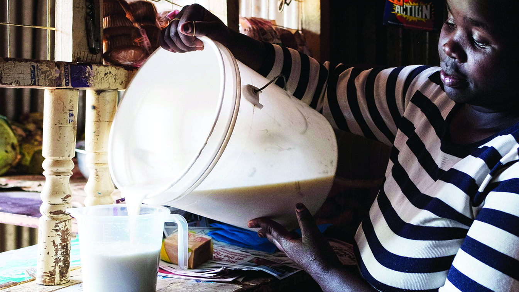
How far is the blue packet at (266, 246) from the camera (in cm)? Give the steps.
Opposite edges: (210, 224), (330, 226)
True span ~ 32.8 cm
Span in pixels = sqrt((330 - 210)**2 + (226 - 224)**2) = 120 px
Focal length ~ 560 px
Depth = focal length * true span / span in pixels = 560 * 32.8 / 120 = 153.1 cm
